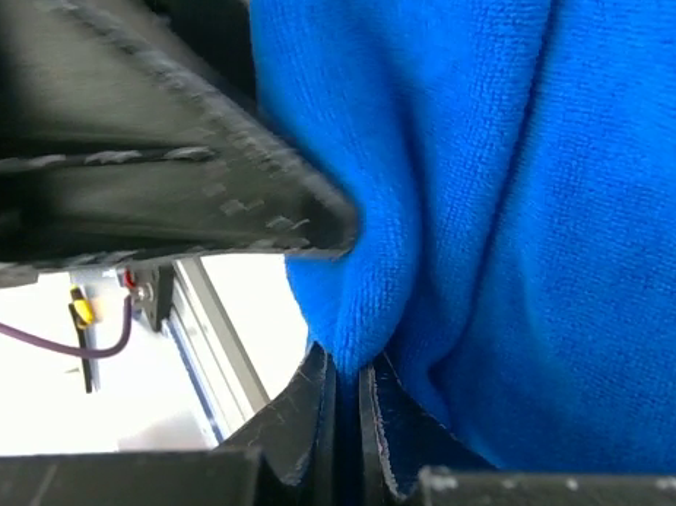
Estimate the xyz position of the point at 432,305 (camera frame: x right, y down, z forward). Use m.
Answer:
(0.023, 0.013, 0.136)

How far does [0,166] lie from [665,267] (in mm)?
127

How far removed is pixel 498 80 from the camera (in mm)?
112

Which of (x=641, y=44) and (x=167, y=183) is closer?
(x=641, y=44)

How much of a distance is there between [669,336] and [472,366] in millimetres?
50

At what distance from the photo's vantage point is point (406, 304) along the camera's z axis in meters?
0.136

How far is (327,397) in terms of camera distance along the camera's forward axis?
103 millimetres

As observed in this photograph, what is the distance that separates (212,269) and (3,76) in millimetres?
221

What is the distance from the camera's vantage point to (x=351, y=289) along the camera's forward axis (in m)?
0.124

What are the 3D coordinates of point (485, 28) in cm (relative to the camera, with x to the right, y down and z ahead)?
(2.8, -4.2, 11.0)

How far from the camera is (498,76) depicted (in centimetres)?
11.2

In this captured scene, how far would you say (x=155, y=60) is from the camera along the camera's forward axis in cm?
10.5

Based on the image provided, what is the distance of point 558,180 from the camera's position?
113 mm

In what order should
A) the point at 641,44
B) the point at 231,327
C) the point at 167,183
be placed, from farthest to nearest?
the point at 231,327, the point at 167,183, the point at 641,44

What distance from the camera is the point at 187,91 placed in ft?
0.358

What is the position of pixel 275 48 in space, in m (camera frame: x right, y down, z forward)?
(-0.013, -0.044, 0.127)

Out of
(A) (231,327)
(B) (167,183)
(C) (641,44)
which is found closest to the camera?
(C) (641,44)

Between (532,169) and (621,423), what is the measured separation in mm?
54

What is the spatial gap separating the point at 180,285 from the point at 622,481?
366 mm

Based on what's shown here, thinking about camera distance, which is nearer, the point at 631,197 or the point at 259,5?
the point at 631,197

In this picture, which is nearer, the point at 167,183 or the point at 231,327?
the point at 167,183

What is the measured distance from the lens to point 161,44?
10.8 centimetres

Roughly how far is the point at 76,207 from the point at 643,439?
4.90 inches
